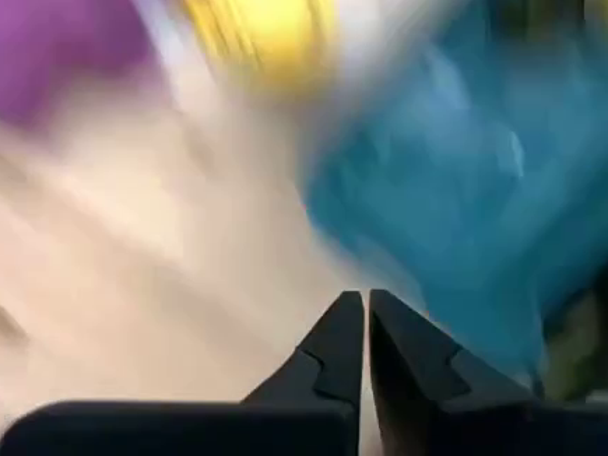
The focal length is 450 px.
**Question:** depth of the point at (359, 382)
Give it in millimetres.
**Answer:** 64 mm

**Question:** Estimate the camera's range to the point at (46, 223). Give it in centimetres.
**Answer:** 28.7 cm

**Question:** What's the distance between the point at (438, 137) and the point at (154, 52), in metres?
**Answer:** 0.169 m

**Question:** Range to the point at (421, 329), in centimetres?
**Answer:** 8.0 cm

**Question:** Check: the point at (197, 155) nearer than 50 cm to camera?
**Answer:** yes

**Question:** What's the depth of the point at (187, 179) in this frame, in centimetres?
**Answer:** 27.6 cm

